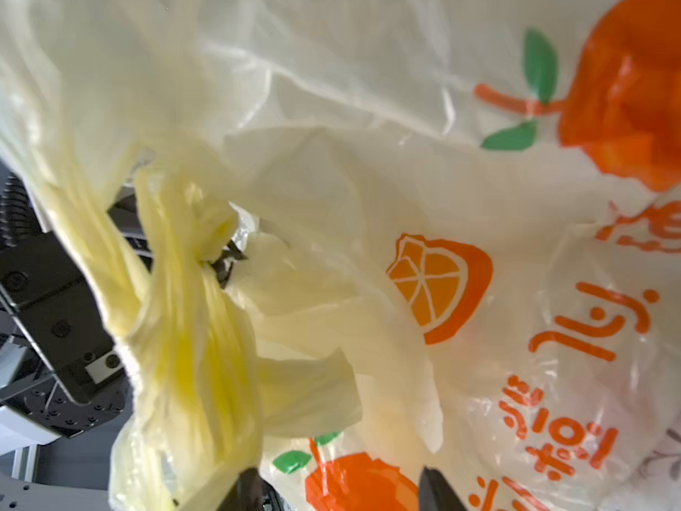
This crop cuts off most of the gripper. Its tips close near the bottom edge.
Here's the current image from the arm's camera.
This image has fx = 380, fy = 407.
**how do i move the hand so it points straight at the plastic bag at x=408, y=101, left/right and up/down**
1.2 centimetres to the right, then 8.4 centimetres up

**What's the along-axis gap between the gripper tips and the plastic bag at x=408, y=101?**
0.6 centimetres

